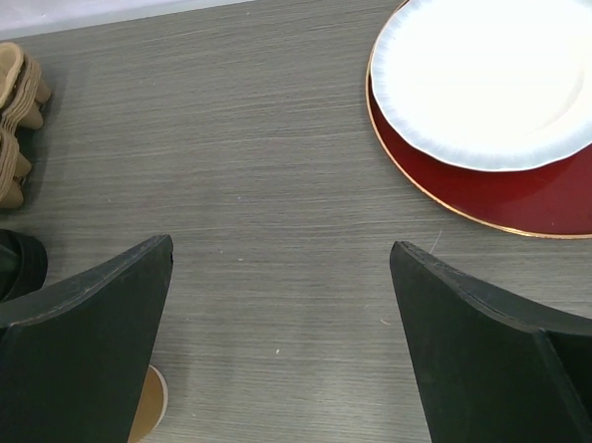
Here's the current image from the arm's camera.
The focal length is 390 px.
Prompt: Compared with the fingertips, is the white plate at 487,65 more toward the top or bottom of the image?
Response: top

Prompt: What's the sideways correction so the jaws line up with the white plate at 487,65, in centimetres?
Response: right: 19.1

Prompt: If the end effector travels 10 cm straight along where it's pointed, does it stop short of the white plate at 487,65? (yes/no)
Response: yes

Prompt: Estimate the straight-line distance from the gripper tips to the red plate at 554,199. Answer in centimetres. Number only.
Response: 28.1

